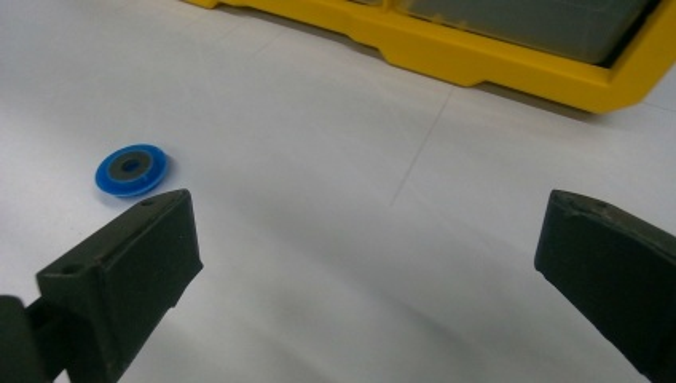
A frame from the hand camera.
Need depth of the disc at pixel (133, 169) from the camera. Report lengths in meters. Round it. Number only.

0.15

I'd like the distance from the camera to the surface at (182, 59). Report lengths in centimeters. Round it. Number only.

21

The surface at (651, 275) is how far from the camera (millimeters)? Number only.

63

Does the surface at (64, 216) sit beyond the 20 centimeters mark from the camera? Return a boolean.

false

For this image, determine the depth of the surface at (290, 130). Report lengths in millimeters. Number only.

176

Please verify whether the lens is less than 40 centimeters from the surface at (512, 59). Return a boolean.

true

